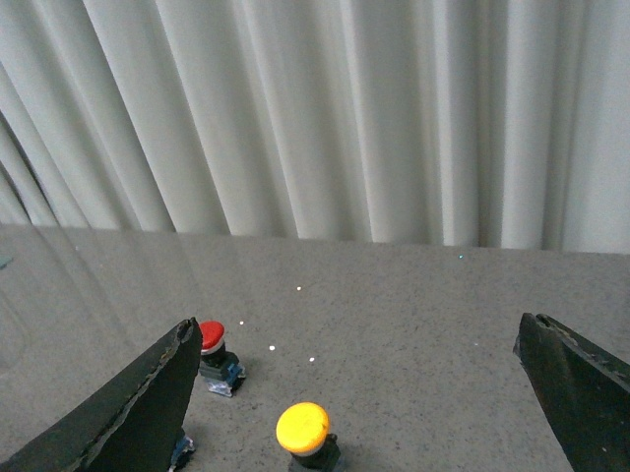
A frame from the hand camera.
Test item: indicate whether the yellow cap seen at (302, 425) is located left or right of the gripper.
For alignment with the yellow cap seen at (302, 425), the direction of travel is left.
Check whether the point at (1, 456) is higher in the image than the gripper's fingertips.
No.
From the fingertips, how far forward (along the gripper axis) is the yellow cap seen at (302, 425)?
Looking down the gripper's axis, the fingertips are behind the yellow cap seen at (302, 425) by 101 millimetres.
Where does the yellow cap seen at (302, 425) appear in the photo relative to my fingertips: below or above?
The yellow cap seen at (302, 425) appears below the fingertips in the photo.
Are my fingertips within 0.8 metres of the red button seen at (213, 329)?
yes
